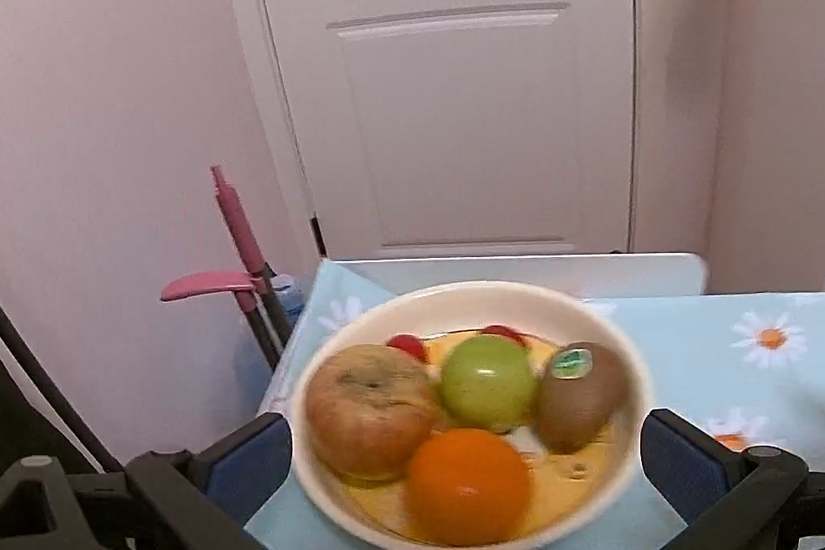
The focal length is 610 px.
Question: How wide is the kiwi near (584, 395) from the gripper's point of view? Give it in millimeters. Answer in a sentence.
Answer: The kiwi near (584, 395) has a width of 64mm.

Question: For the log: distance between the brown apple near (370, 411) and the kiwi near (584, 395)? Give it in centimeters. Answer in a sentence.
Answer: The actual distance between the brown apple near (370, 411) and the kiwi near (584, 395) is close to 11.2cm.

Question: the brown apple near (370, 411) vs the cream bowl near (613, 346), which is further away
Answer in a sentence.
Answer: When the brown apple near (370, 411) and the cream bowl near (613, 346) are compared by camera distance, the farther is the cream bowl.

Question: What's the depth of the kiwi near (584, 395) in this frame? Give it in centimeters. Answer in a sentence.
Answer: The kiwi near (584, 395) appears at a camera distance of 31.3cm.

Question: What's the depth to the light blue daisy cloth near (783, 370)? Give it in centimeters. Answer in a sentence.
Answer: The z-distance from the camera to the light blue daisy cloth near (783, 370) is 35.7cm.

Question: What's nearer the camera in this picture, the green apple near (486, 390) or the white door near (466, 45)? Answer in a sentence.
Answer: Depth-wise, of the green apple near (486, 390) and the white door near (466, 45), the nearer is the green apple.

